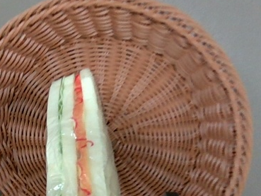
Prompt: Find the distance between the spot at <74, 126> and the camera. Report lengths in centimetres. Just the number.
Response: 24.0

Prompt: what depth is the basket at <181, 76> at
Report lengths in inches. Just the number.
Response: 11.9

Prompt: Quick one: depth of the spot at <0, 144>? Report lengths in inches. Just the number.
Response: 11.8

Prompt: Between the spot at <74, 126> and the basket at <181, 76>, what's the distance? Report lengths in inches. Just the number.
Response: 5.1

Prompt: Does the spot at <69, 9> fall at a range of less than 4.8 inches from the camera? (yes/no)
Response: no

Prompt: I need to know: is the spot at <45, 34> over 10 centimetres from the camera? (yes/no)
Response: yes

